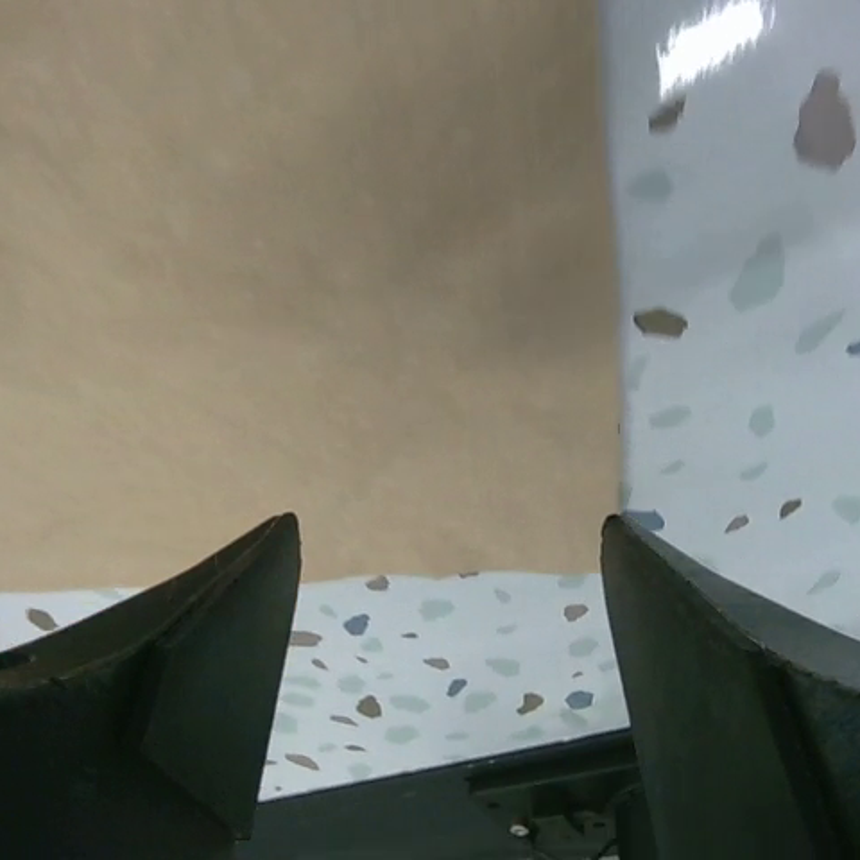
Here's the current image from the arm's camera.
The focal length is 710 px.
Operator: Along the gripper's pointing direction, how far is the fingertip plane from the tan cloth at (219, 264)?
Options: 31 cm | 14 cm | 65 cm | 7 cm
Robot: 7 cm
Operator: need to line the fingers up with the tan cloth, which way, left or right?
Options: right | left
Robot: left
